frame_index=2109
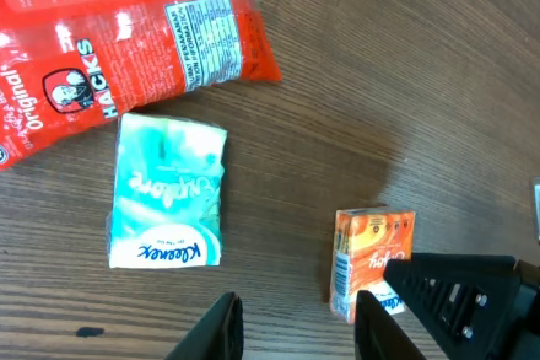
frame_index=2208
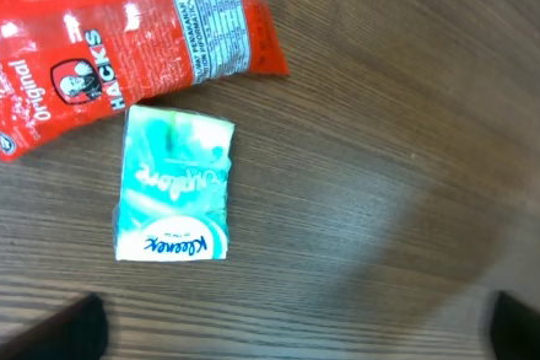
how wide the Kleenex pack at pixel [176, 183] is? Best guess: 5.1 cm.
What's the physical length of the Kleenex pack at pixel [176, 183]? Probably 7.1 cm.
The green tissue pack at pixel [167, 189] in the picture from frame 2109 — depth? About 18.8 cm from the camera.
